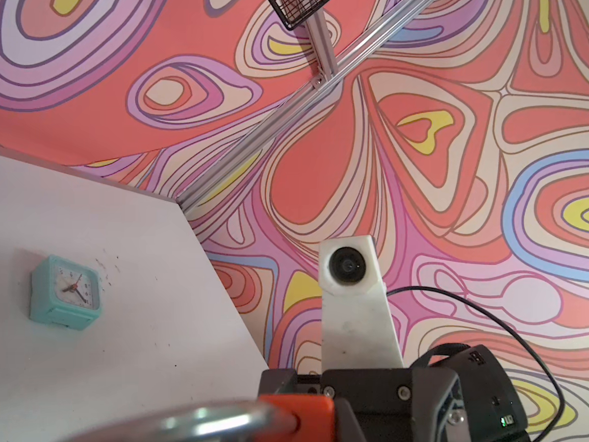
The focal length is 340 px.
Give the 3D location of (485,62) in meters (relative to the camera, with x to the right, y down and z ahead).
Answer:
(0.383, -0.297, 0.701)

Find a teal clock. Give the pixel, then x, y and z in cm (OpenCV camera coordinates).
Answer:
(67, 290), at (-24.0, 6.9, 35.4)

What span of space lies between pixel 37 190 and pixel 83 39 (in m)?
0.19

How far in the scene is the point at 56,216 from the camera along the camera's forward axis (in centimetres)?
44.6

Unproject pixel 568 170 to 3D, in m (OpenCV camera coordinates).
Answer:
(0.498, -0.085, 0.634)

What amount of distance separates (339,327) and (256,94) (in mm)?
603

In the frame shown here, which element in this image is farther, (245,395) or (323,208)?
(323,208)

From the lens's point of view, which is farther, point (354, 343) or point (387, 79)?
point (387, 79)

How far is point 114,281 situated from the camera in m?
0.47

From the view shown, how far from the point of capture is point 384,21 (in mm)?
747

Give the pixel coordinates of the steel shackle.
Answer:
(166, 431)

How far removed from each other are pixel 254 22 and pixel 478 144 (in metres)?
0.47

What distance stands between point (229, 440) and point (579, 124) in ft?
2.64

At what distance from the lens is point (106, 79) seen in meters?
0.49

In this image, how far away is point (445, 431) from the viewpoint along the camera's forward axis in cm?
15.0

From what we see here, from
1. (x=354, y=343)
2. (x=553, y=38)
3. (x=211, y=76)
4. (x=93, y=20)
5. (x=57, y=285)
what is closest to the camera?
(x=354, y=343)

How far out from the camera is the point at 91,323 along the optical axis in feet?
1.22

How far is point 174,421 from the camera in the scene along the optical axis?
0.212 feet

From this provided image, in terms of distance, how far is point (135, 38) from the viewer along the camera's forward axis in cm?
47.1
